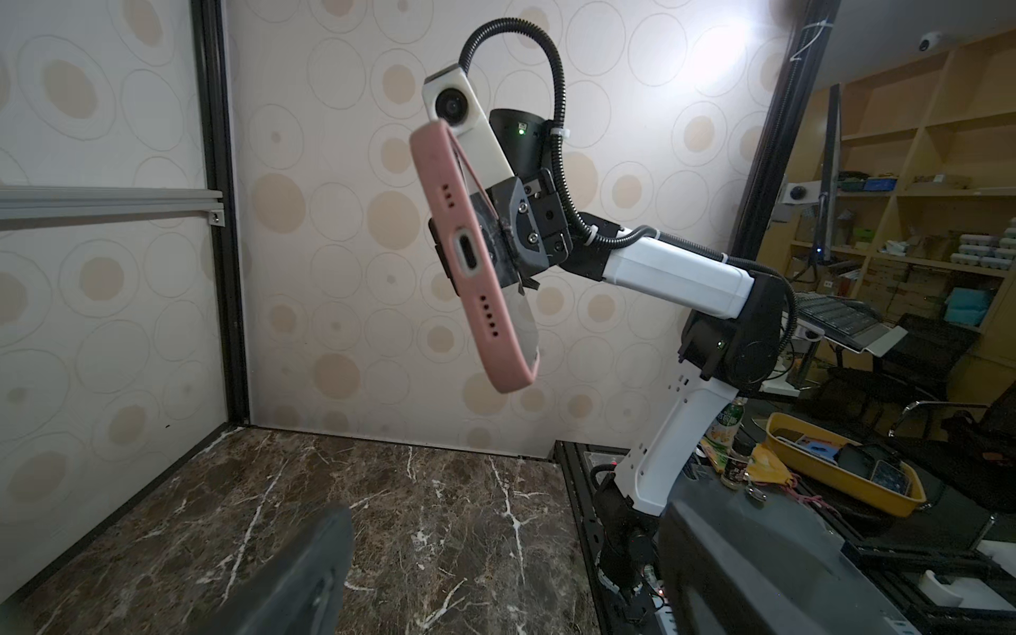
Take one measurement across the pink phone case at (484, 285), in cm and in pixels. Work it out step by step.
True size ≈ 6.9 cm
Edge pixels: (429, 123), (519, 389)
Apparent size = √((519 - 429)² + (389 - 123)²) = 281 px
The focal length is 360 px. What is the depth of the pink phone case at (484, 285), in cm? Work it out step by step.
Depth = focal length · true size / apparent size = 360 · 6.9 / 281 = 8.8 cm
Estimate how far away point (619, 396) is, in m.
0.82
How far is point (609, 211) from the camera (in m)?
0.71
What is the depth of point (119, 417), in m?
0.55
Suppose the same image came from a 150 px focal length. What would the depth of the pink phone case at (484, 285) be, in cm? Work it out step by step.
Depth = focal length · true size / apparent size = 150 · 6.9 / 281 = 3.7 cm
